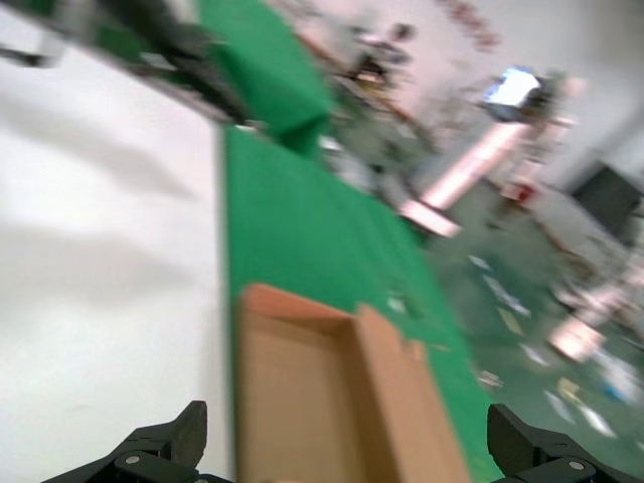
Could you work out the distance between point (334, 405) and point (465, 251)? Report lengths in m.
Roughly 3.943m
How far does point (465, 251) lie from the point of view of this shot? Report lengths in m.
Roughly 4.175m
Tell me how far into the scene point (147, 329) sits, measured from the camera. Report lengths in m.
Roughly 0.420m
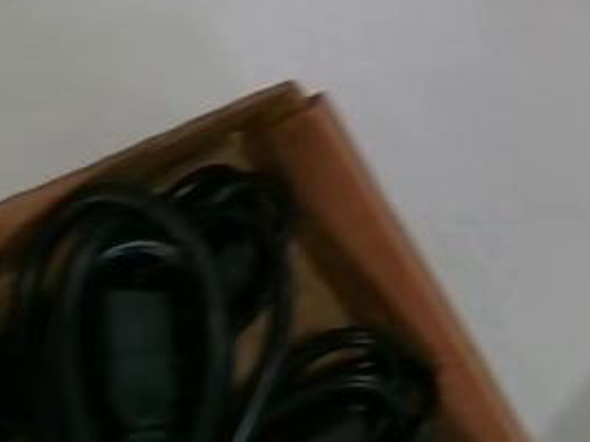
Could you work out the distance between point (104, 67) and point (434, 291)? Report lengths in m.
Roughly 0.131m
How far does point (434, 291) lie from the point of view of this shot? Report lengths in m.
Roughly 0.274m
Tell me how far into the scene point (124, 418) sits, measured from the camera. Report lengths in m.
Roughly 0.216m
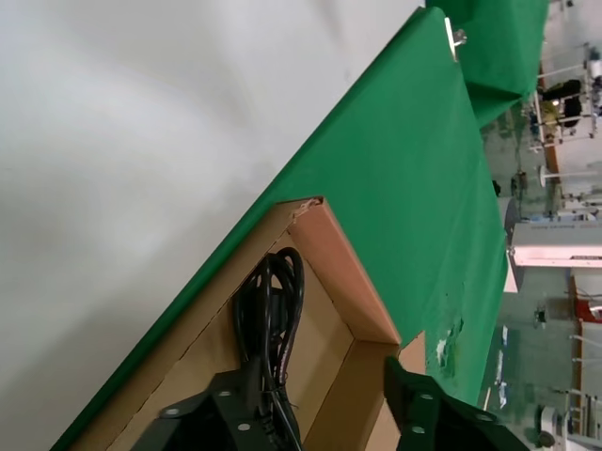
Could you work out the distance between point (309, 88) and point (363, 142)? Report lengths in m.
Roughly 0.098m
How far does point (340, 286) lie from the point of view of this shot? Report lengths in m.
Roughly 0.332m
Tell me how far into the scene point (550, 70) sits, measured from the camera. Report lengths in m.
Roughly 4.706m
